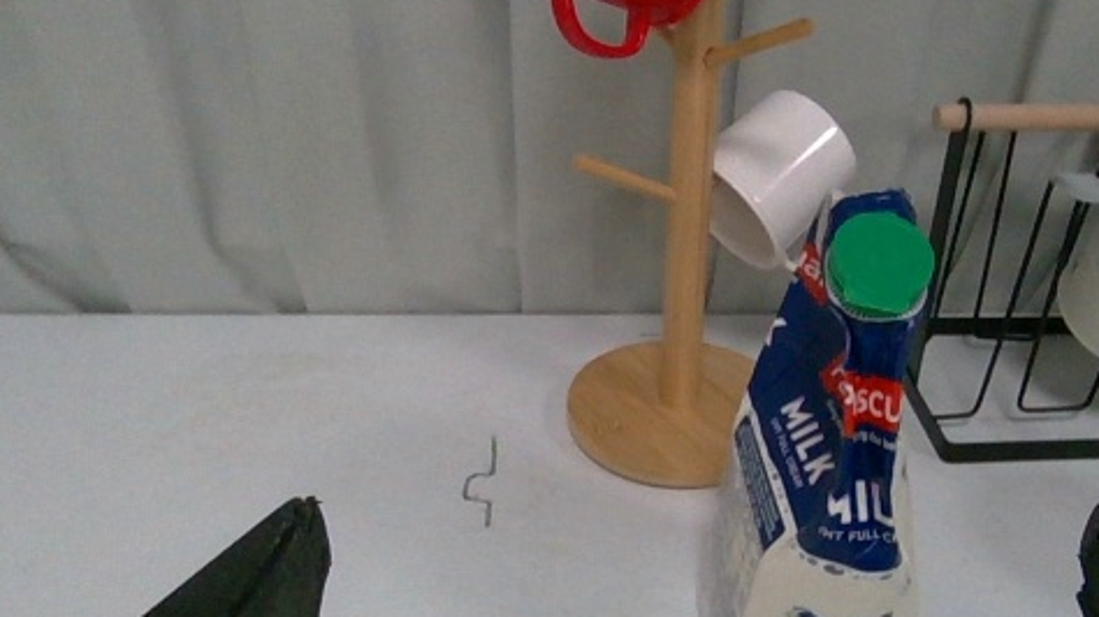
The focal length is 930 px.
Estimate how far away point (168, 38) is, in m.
0.498
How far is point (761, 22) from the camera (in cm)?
48.9
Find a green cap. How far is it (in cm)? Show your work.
Position in the image: (877, 265)
Edge pixels: (828, 264), (933, 264)
Apparent span = 933 - 828 = 105 px
Actual span ≈ 2.9 cm
Distance from the camera = focal length · actual span / apparent span = 930 · 2.9 / 105 = 25.7 cm
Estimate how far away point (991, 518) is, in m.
0.465
